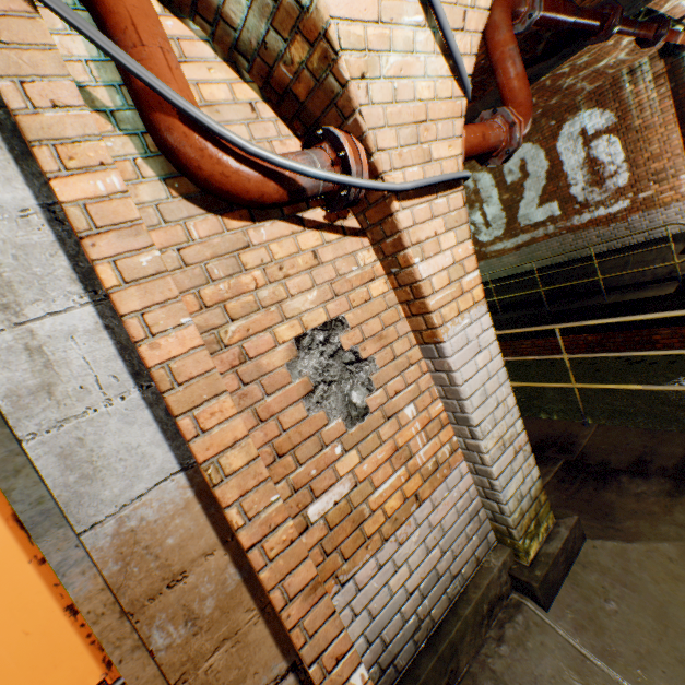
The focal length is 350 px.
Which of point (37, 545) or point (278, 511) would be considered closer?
point (37, 545)

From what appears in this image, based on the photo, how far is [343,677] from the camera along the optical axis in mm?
1492

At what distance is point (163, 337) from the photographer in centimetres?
122

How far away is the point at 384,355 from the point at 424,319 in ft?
1.01

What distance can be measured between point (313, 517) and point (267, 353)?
0.80m

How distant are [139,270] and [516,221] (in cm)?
1160

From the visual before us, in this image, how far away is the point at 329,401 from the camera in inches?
68.9

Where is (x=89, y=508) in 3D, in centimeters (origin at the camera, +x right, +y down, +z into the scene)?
(-82, 54, 114)

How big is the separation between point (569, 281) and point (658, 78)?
449 cm

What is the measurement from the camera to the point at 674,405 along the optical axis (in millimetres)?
7530

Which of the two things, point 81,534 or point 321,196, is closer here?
point 81,534

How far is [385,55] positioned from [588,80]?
9232 millimetres

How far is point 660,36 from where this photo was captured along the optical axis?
196 inches

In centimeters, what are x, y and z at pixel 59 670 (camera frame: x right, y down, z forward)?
(-87, 101, 109)

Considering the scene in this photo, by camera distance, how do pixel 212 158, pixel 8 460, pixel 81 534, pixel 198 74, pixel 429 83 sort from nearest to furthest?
pixel 8 460, pixel 81 534, pixel 212 158, pixel 198 74, pixel 429 83

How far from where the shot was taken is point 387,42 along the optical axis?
1.49 meters

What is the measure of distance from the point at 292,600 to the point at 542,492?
1857 mm

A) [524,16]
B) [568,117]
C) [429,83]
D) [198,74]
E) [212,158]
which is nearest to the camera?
[212,158]

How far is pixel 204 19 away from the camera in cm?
149

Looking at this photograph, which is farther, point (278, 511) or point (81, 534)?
point (278, 511)

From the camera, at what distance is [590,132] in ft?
27.5

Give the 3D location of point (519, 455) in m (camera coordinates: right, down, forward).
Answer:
(1.15, 0.73, 2.28)

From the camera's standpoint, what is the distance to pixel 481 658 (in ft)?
6.54
